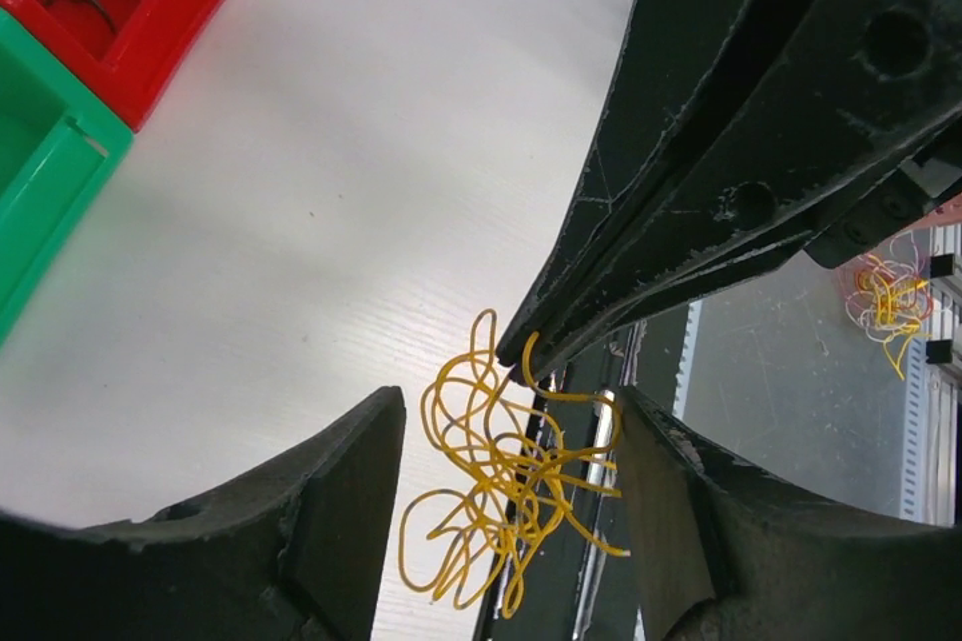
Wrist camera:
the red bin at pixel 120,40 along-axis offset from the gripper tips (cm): 17
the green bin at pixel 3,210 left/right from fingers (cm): 19 left
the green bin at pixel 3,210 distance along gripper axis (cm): 9
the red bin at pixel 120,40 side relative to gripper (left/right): left
